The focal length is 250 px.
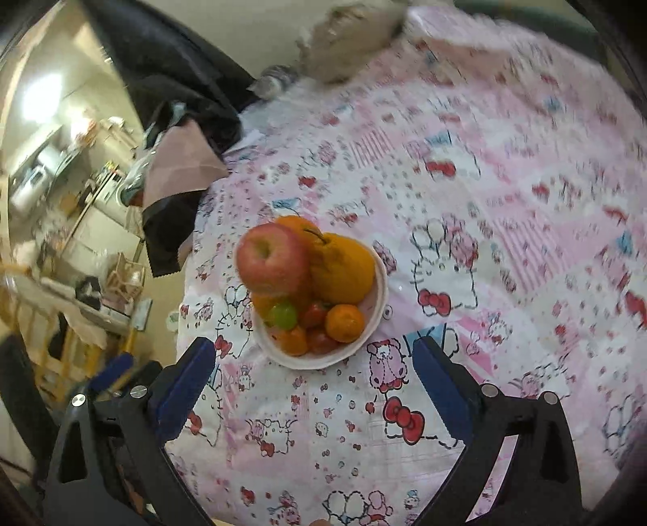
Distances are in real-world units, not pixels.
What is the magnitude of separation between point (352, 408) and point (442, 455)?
119 mm

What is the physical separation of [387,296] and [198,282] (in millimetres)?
397

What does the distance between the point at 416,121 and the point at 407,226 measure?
10.34 inches

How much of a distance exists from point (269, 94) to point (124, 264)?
73.50 inches

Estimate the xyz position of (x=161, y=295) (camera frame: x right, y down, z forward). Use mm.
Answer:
(-1093, 189, 1555)

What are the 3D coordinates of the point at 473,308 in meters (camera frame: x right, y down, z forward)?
(0.180, 0.045, 0.236)

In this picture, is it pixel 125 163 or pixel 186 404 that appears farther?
pixel 125 163

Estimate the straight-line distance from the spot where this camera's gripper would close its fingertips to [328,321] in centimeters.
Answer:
14.9

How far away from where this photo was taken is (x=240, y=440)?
0.909 ft

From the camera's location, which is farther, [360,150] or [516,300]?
[360,150]

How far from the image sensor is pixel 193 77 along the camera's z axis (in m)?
0.603

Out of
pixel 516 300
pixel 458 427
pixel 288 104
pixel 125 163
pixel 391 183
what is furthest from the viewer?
pixel 125 163

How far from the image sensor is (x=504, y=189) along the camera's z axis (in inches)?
10.28

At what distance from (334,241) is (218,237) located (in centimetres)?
36.3

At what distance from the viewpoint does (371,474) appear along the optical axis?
19.2 cm

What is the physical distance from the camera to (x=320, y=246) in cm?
27.0

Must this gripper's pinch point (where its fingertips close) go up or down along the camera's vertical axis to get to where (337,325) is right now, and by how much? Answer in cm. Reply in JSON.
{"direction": "down", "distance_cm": 2.5}

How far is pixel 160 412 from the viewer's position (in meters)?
0.061

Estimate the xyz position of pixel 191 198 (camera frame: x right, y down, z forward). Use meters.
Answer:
(-0.319, -0.184, 0.579)

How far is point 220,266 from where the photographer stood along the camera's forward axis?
48.1 centimetres

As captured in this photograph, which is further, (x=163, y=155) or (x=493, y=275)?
(x=163, y=155)

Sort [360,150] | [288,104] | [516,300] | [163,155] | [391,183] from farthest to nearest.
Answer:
[288,104] > [163,155] > [360,150] > [391,183] > [516,300]

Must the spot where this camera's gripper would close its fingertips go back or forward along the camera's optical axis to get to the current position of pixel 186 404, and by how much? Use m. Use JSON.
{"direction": "back", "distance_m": 0.049}

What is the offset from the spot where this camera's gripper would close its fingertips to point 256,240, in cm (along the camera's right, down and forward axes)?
(-6.1, -6.6, 12.8)

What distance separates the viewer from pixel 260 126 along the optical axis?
2.805 ft

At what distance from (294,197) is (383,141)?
21.6 centimetres

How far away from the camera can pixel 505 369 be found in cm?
18.2
